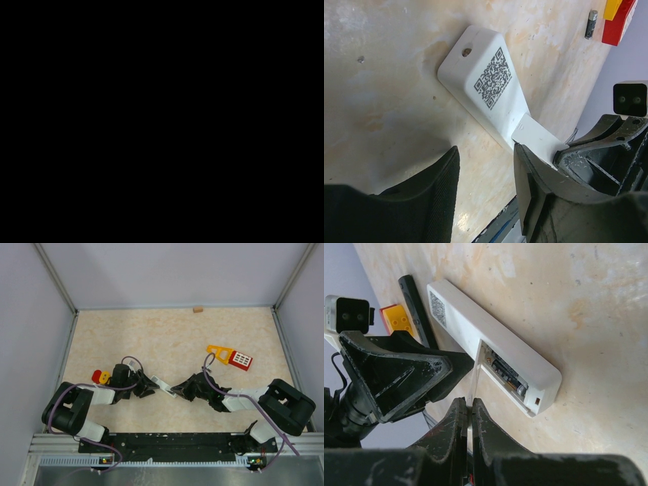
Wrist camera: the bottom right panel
Question: Which is nearer in depth, the spot at (449, 442) or the slim dark bar at (416, 308)?
Answer: spot at (449, 442)

Question: Seen from the camera, which is farther off, the spot at (382, 444) or the spot at (561, 475)?
Answer: spot at (382, 444)

Question: Judging by depth only, is the spot at (544, 325) nearer to the viewer than the spot at (341, 255)?
Answer: yes

Question: Checking: how far is the spot at (541, 337) from my camera right now, in centimeters? Just the number.
Answer: 15

Question: Please tell me the depth of the spot at (487, 317) as seen from the camera. Give it in centimeters. Just the number.
Answer: 18

